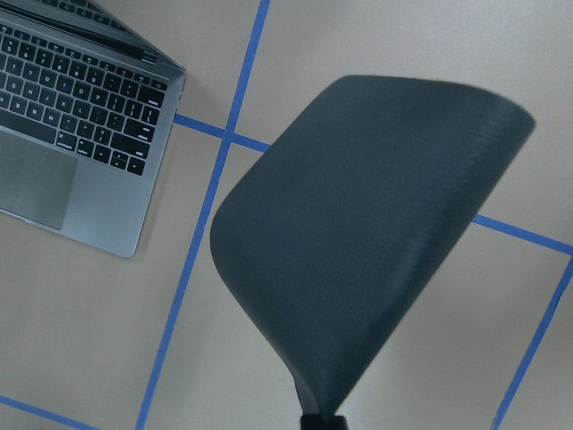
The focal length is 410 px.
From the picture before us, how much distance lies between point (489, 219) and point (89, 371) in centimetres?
49.1

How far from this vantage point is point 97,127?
17.22 inches

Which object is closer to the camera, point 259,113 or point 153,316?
point 259,113

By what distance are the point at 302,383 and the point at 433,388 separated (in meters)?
0.38

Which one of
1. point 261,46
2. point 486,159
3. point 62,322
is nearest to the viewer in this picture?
point 486,159

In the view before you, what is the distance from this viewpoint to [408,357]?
0.47 m

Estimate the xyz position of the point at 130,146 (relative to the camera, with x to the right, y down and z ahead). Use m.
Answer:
(-0.166, -0.071, 0.439)

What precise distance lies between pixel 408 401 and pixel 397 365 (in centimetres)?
4.8

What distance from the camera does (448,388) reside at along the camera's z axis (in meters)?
0.47

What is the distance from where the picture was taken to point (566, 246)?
436 mm

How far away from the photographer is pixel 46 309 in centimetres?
48.5

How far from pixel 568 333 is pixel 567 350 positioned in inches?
0.80

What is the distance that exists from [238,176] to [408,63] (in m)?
0.21

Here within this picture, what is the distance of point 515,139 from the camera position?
7.09 inches

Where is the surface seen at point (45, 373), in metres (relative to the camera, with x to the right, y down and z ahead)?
(-0.294, 0.194, 0.500)

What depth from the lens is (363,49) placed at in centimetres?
41.5

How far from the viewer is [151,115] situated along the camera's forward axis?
1.417 ft

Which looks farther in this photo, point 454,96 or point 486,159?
point 454,96

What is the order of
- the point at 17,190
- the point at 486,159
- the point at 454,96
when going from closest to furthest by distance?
the point at 486,159, the point at 454,96, the point at 17,190

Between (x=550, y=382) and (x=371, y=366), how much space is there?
20.1 cm

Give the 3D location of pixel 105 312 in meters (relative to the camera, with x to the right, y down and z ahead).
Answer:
(-0.212, 0.115, 0.481)

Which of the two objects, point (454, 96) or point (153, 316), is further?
point (153, 316)

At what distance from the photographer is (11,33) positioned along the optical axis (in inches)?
16.79
